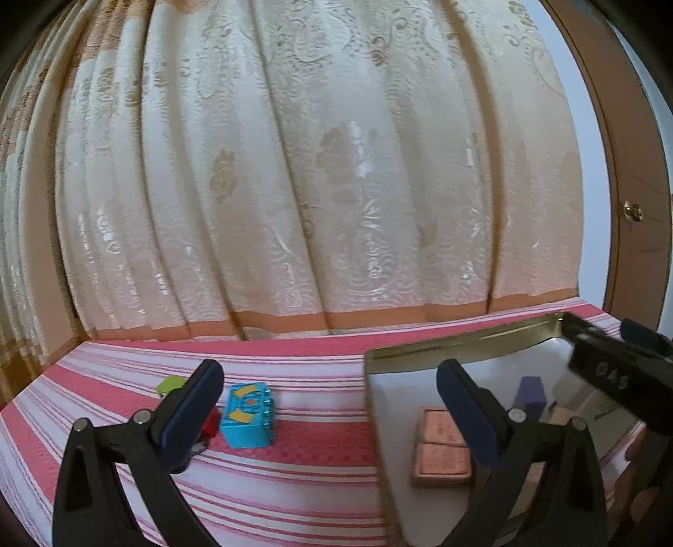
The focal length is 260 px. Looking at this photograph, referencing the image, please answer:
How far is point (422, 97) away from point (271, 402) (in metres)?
0.436

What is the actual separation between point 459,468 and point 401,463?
47 millimetres

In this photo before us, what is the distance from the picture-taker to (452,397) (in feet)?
0.287

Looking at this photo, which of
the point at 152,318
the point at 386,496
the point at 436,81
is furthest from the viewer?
the point at 152,318

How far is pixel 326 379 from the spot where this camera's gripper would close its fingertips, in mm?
178

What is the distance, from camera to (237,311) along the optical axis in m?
0.419

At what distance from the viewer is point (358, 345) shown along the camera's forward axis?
1.175 feet

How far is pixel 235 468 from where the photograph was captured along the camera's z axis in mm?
172

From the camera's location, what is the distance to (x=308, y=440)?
0.204m

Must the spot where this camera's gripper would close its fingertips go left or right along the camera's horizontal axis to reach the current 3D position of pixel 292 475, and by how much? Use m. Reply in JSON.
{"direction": "left", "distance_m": 0.029}

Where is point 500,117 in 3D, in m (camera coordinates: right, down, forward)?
(0.243, -0.243, 0.245)

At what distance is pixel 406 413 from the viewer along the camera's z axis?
0.211 metres

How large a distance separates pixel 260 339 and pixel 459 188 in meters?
0.396

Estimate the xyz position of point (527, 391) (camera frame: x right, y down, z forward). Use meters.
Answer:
(0.162, 0.085, 0.151)

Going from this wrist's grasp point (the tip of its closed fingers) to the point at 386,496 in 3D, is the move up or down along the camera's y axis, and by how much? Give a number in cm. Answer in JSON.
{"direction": "down", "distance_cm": 8.3}

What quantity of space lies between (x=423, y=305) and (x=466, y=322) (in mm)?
79

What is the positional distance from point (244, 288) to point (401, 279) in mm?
244

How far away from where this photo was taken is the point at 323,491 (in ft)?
0.492

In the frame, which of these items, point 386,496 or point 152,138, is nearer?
point 386,496

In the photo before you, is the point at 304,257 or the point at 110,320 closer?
the point at 304,257

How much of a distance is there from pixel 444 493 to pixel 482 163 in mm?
393

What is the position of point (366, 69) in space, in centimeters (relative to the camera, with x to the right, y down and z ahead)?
(5.1, -29.3, 25.1)

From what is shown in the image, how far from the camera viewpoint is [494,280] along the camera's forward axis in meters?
0.357

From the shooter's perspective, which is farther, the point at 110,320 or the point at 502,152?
the point at 110,320

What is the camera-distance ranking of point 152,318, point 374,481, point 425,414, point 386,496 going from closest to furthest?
point 386,496 < point 374,481 < point 425,414 < point 152,318

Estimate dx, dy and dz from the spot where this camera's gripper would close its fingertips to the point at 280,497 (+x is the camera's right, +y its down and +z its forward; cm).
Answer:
(-3.7, 12.4, 1.4)

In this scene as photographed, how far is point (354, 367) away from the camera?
1.019 feet
